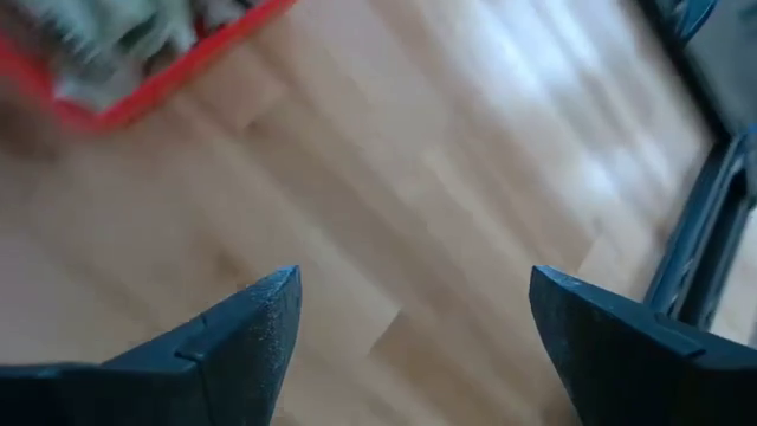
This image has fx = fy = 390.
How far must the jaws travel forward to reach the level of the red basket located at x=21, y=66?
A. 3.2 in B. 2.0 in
A.
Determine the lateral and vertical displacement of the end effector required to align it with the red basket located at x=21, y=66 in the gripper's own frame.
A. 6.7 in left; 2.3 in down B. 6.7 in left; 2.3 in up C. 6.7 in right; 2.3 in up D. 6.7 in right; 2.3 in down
B.
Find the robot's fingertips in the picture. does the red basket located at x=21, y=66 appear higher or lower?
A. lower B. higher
B.
